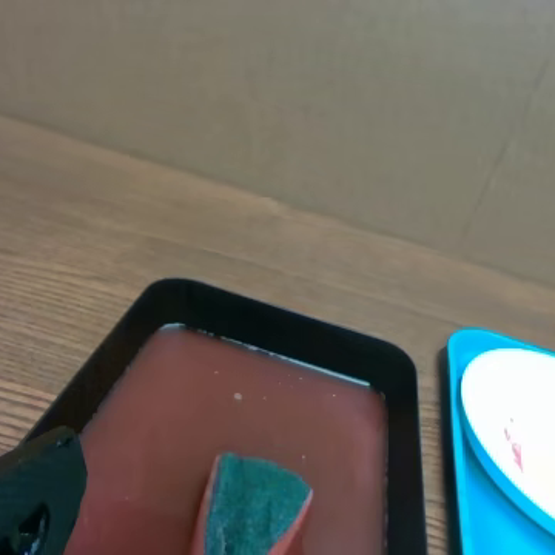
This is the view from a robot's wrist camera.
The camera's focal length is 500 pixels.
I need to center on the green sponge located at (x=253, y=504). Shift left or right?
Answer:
Left, I think.
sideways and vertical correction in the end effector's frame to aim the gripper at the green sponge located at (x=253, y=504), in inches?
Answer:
Move the gripper 1.4 inches left and 4.9 inches down.
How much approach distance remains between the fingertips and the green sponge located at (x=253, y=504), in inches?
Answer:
3.6 inches or so.
